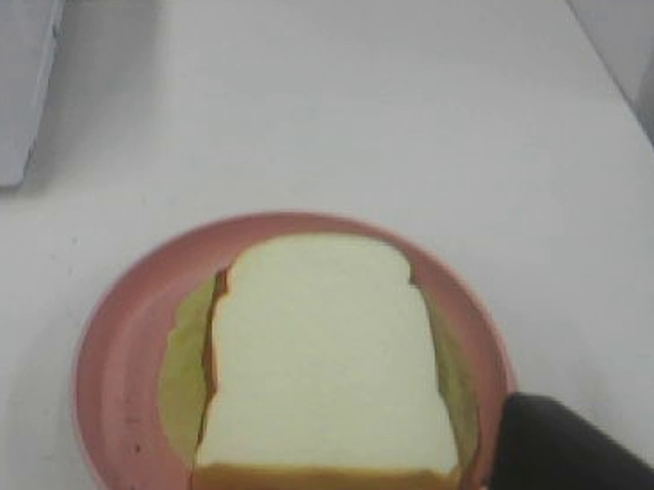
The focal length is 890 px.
Does the round pink plate located at (111,424) lie left or right of the jaws?
(A) right
(B) left
(B)
In the direction the fingers point, how far is the round pink plate located at (111,424) ahead of the jaws?
(A) 27.1 centimeters
(B) 196.3 centimeters
(C) 52.4 centimeters
(D) 101.4 centimeters
(A)
Is the gripper going to be short of the sandwich located at (325,360) even after moving 40 centimeters in the direction it points?
(A) No
(B) Yes
(A)
Does the sandwich located at (325,360) lie on the left-hand or right-hand side of the gripper?
(A) left
(B) right
(B)
